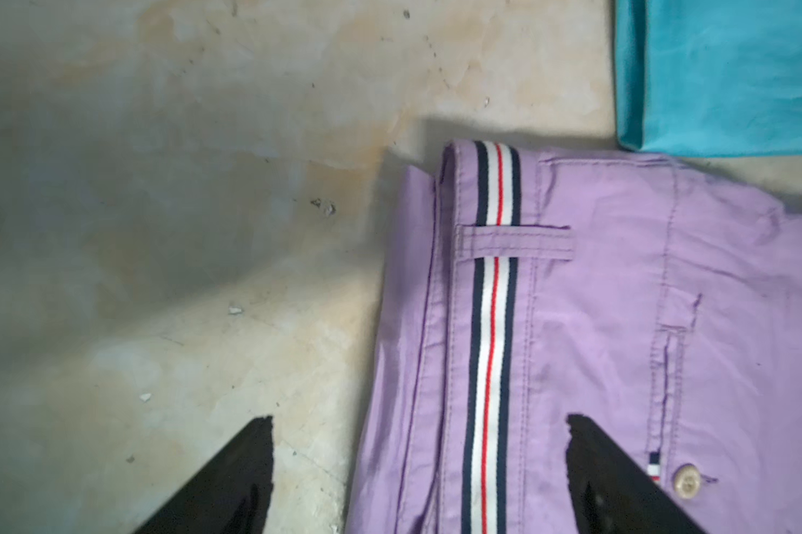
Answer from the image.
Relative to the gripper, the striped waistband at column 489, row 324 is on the right.
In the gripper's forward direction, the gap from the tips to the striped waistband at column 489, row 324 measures 2.0 inches.
